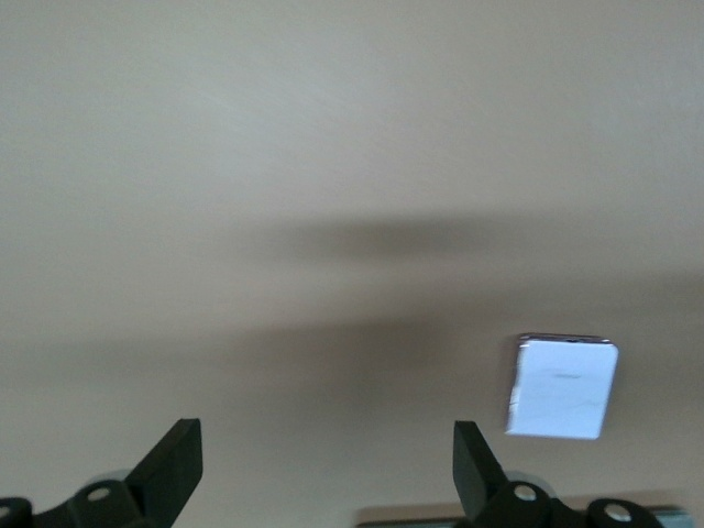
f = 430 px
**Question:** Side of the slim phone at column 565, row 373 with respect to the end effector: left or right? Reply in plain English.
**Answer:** In the photo, the slim phone at column 565, row 373 is found to the right of the gripper.

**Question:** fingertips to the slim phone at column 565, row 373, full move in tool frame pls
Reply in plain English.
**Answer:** Using the gripper's own axes, the move from the fingertips to the slim phone at column 565, row 373 is 7.0 inches right, 1.4 inches down and 6.7 inches forward.

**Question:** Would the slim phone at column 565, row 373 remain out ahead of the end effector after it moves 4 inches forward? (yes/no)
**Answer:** Yes.

